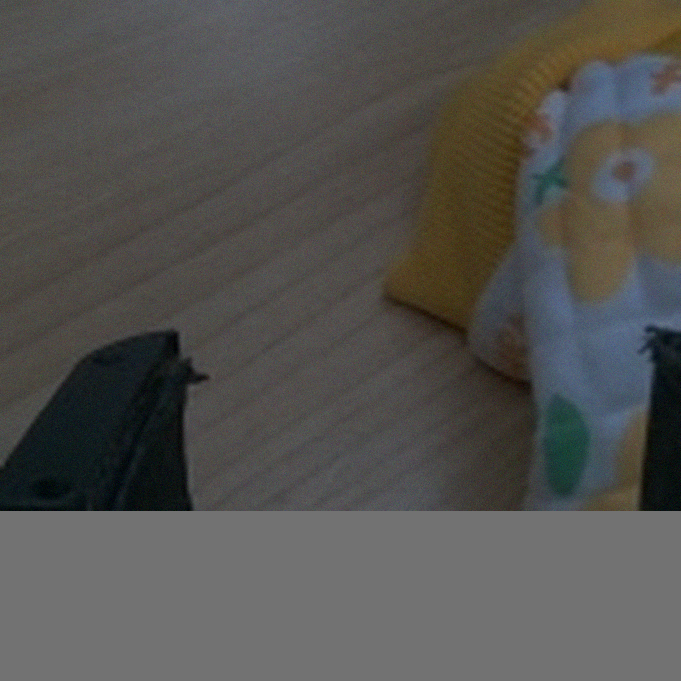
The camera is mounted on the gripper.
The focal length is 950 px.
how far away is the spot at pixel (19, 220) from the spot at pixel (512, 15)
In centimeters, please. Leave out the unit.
13.5
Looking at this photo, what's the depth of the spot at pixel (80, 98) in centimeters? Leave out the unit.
22.2
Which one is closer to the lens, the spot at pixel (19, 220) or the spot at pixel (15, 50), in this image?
spot at pixel (19, 220)
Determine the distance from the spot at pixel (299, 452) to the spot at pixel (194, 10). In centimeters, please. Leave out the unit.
12.6
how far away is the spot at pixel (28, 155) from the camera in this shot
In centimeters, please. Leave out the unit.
21.0
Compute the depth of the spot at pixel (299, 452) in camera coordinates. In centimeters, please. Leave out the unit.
17.1
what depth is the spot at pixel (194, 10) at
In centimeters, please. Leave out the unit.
24.5
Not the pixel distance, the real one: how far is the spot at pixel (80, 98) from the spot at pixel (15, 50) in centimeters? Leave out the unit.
2.4
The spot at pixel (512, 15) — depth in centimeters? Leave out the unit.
25.2
